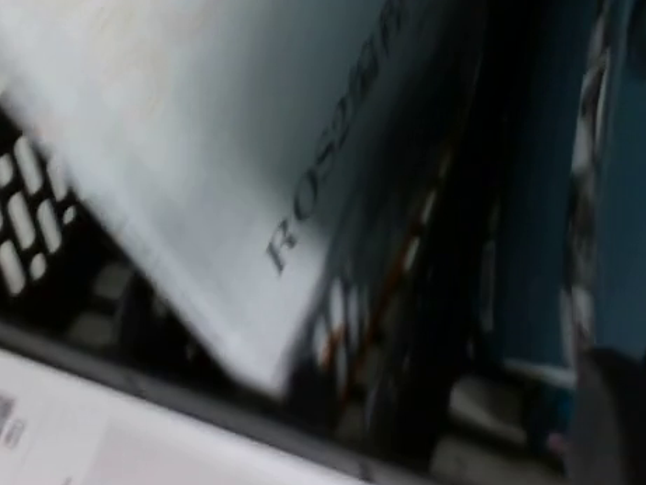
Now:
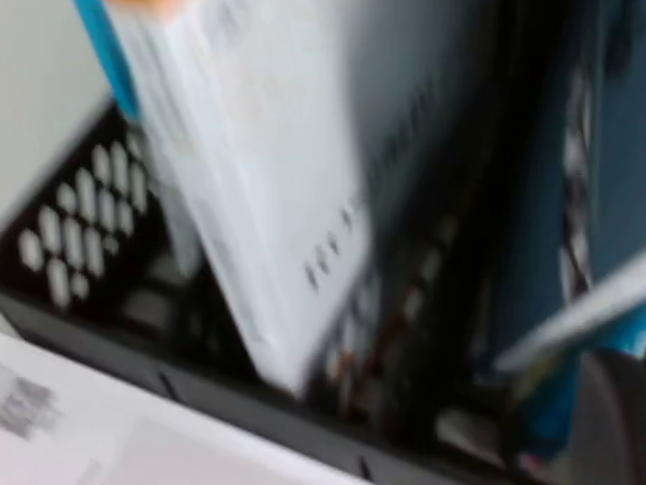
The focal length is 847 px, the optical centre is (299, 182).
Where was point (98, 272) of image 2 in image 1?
[61, 252]
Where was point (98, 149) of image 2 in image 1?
hidden
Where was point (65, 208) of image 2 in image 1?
[5, 185]
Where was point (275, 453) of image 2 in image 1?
[265, 450]
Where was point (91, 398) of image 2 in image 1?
[56, 402]
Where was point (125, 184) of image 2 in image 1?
hidden
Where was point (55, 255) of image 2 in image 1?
[2, 242]
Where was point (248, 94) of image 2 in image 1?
[130, 53]
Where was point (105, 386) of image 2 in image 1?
[70, 386]
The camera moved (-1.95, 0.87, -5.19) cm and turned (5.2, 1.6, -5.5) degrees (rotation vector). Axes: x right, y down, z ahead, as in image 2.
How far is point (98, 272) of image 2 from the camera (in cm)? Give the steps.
Match in image 1: (61, 252)
Lens distortion: small
Without the rotation = (61, 252) rotated by (-5.2, -1.6, 5.5) degrees = (23, 306)
Parallax in x = 23 - 98 = -75 px
Pixels from centre = 23 - 299 = -276 px
Depth = (focal length * move right - pixels from centre * move ahead) / parallax = (847 * (-1.95) - (-276) * (-5.19)) / (-75) = (-1651.65 - 1432.44) / (-75) = -3084.09 / (-75) = 41.1 cm
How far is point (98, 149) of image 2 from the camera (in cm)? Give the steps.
Match in image 1: hidden, so can't triangulate
Estimated depth ≈ 38.5 cm
